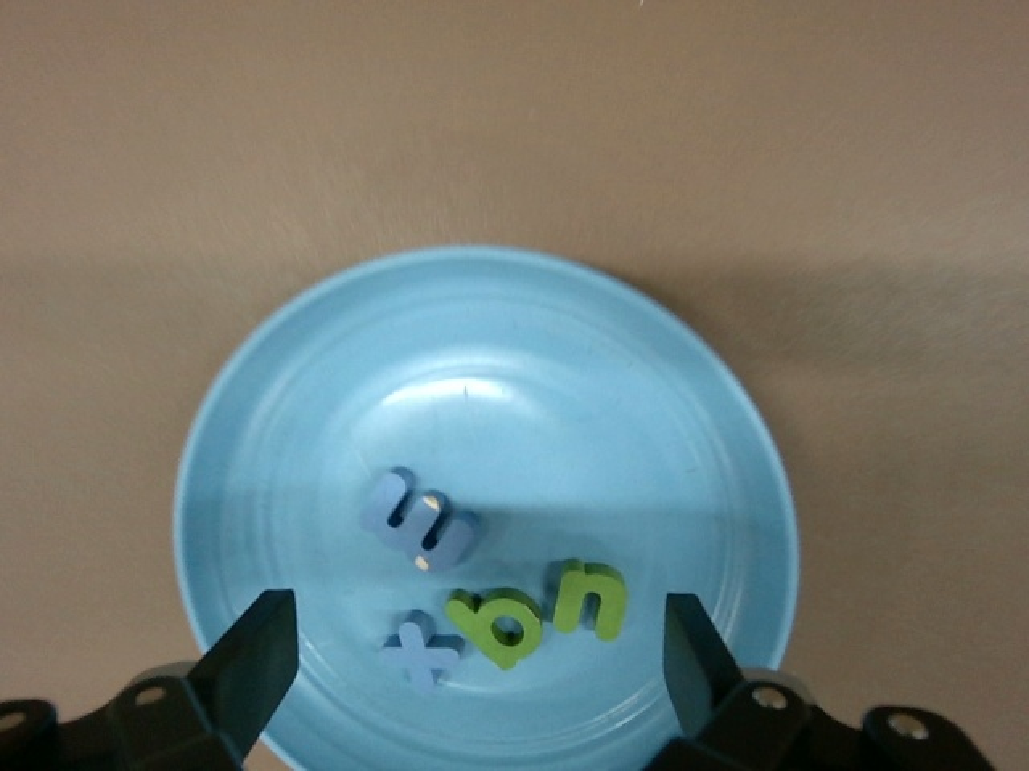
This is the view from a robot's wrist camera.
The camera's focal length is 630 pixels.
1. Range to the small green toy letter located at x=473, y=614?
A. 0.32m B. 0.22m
B.
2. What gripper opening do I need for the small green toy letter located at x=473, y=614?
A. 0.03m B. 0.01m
A.
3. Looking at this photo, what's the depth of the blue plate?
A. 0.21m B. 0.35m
A.
